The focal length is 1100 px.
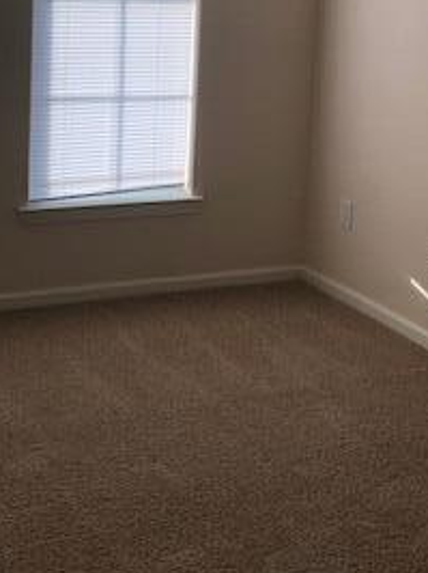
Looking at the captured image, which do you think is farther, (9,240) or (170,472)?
(9,240)

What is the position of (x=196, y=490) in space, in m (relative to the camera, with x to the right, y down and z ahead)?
(-0.05, 0.58, 3.29)

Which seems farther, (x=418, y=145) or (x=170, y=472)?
(x=418, y=145)

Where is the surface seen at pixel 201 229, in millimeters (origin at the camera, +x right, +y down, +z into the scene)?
(-59, -264, 5065)

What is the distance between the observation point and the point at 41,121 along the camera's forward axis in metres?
4.60

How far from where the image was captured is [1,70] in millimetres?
4439

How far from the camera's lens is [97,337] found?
449 cm

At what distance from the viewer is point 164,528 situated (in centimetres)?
308

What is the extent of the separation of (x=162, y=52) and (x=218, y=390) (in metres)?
1.61

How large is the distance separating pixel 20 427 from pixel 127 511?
0.65 meters

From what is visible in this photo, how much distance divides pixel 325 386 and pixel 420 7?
1.59 meters

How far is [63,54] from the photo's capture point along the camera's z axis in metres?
4.57

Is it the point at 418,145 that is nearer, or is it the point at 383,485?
the point at 383,485

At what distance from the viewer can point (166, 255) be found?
5.03 meters

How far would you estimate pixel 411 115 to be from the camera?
14.8ft

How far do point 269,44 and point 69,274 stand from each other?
139 cm

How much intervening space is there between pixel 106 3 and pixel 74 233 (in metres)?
1.00

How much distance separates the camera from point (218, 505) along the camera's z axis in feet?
10.5

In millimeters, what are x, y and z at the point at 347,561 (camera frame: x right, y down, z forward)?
(347, 701, 2957)

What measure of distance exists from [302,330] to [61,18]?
5.43 feet

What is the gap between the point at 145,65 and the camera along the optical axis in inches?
187
